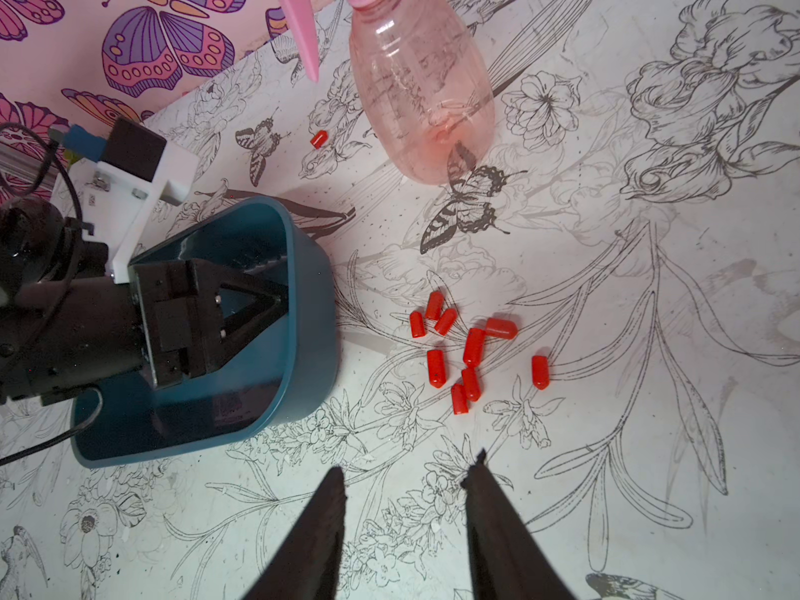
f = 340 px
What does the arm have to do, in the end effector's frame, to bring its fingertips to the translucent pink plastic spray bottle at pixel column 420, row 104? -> right by 0.7 cm, up by 9.2 cm, forward by 16.5 cm
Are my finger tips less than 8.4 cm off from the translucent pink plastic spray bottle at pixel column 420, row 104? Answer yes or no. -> no
